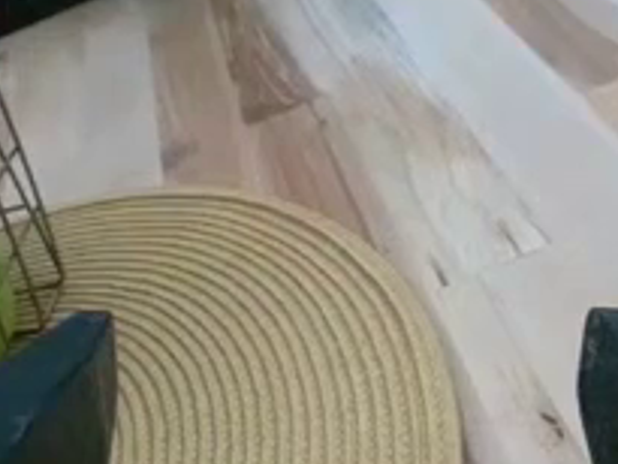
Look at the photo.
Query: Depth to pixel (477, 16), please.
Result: That's 18.4 inches.
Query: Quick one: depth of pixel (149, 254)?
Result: Depth: 15.9 inches.
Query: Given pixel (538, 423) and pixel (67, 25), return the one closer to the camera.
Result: Pixel (538, 423) is closest.
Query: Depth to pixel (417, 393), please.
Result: Somewhere near 11.7 inches.
